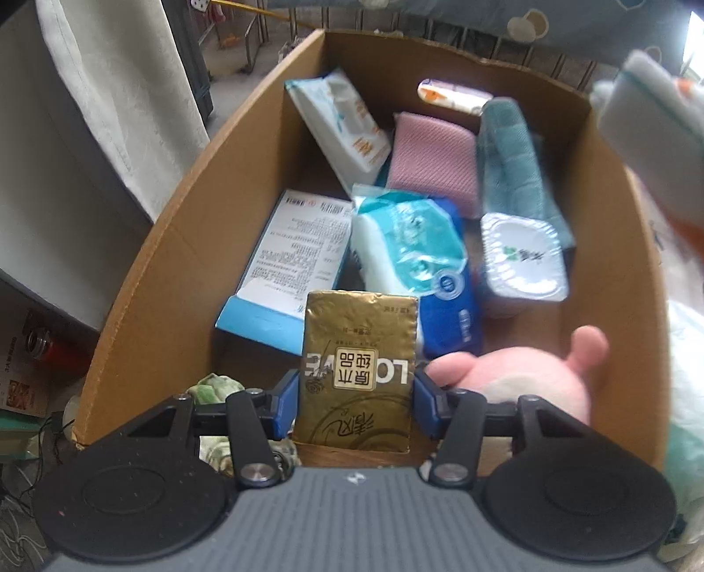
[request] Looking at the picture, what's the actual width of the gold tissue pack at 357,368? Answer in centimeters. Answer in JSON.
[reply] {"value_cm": 4.5}
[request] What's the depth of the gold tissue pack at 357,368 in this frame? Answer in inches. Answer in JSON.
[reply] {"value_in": 5.0}
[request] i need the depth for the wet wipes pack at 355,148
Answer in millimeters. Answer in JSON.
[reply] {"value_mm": 260}
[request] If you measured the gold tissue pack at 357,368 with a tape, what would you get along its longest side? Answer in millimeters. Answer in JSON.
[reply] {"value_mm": 65}
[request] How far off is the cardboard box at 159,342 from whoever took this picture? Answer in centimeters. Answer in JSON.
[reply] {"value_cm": 15.8}
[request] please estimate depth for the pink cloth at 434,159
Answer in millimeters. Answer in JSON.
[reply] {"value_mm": 275}
